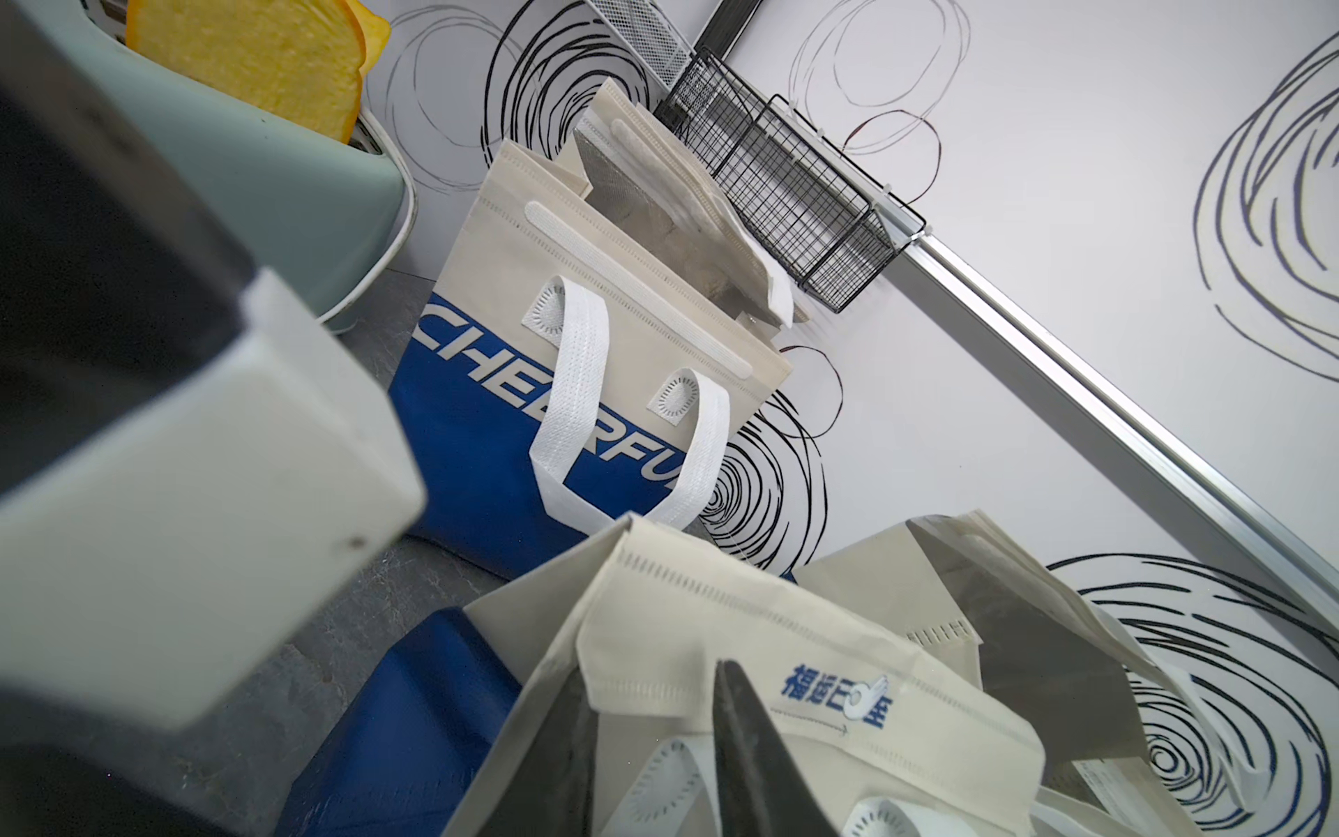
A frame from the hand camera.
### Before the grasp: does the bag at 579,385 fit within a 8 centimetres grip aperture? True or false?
false

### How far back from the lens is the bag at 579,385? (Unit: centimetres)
21.9

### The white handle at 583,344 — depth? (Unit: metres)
0.220

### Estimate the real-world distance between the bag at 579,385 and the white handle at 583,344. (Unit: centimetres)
1.8

